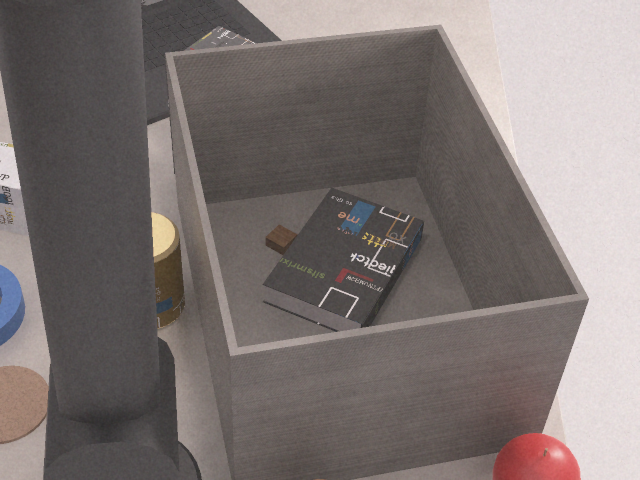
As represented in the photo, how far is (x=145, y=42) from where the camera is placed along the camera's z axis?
1420mm

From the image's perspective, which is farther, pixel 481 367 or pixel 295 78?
pixel 295 78

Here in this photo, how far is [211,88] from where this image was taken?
1.10 m

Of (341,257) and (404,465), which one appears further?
(341,257)

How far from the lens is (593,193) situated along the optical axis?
243.5 centimetres

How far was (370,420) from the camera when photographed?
90.4 centimetres

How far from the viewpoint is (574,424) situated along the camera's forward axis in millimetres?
1977

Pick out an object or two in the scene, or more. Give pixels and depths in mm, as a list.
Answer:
- block (280, 239): 1163 mm

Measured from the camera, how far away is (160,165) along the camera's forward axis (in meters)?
1.27

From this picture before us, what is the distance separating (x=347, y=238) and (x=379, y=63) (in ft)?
0.64

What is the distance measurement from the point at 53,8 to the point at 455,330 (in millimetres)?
448

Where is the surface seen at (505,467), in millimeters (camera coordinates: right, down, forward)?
(166, 204, 920)

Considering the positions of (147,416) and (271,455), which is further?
(271,455)

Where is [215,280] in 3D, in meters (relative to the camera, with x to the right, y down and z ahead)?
(-0.086, 0.033, 0.845)

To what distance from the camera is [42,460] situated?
38.28 inches

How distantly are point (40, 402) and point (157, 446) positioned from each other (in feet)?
0.91

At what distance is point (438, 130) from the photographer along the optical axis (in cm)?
115.3

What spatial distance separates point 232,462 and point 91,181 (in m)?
0.40
